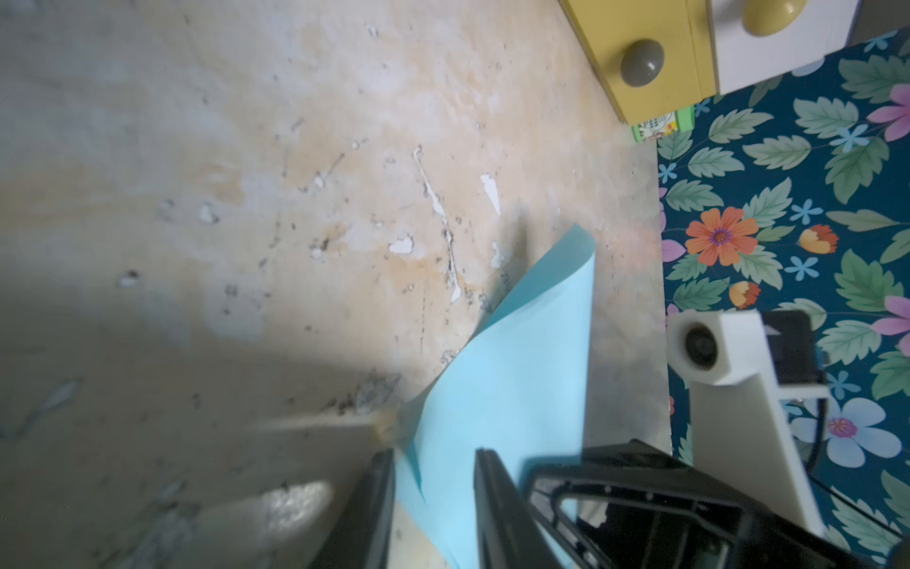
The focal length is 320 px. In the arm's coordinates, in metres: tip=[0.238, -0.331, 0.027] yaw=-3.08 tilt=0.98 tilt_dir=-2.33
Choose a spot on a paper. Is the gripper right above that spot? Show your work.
Paper: pixel (507, 398)
Where the gripper would land: (405, 451)
Offset right in the picture ≈ 0.043 m
Offset up in the picture ≈ 0.011 m
Picture right, in the arm's axes = (cos(yaw), sin(yaw)) = (cos(-3.08), sin(-3.08)) = (-0.998, -0.062)
Picture up, in the arm's axes = (-sin(yaw), cos(yaw)) = (0.062, -0.998)
Move = offset right × picture right + offset up × picture up = 0.043 × (-0.998, -0.062) + 0.011 × (0.062, -0.998) = (-0.042, -0.014) m
Target = tip + move = (0.238, -0.331) + (-0.042, -0.014) = (0.196, -0.345) m
Length of the move = √((-0.042)² + (-0.014)²) = 0.044 m
Lined up (within 0.02 m)? 0.044 ≥ 0.02, so no
